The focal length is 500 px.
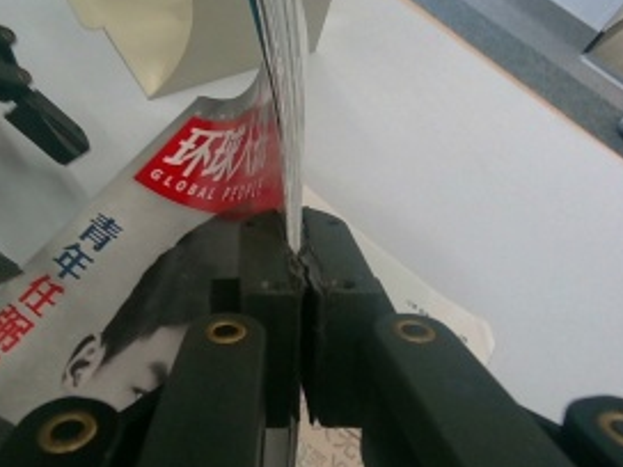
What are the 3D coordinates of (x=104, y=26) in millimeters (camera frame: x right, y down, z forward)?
(-151, -151, 341)

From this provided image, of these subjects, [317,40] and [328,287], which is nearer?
[328,287]

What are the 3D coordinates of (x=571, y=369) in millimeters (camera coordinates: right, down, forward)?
(137, 73, 288)

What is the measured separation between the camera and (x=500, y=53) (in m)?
1.55

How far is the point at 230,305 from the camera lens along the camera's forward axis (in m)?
0.09

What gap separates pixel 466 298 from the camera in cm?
29.5

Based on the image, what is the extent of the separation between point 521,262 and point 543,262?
0.01 meters

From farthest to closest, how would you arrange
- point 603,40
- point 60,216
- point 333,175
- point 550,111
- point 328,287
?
point 603,40 → point 550,111 → point 333,175 → point 60,216 → point 328,287

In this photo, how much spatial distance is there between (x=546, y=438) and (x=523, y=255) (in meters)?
0.28

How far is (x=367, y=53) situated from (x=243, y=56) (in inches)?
4.17

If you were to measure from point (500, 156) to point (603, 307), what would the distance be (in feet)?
0.37

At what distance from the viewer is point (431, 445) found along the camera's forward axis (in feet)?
0.18

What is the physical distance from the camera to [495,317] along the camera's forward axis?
0.29 metres

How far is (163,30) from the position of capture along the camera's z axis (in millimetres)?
352

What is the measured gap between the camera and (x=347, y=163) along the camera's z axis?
32.7 centimetres

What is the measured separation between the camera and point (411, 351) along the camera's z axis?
0.229ft

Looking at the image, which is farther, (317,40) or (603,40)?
(603,40)
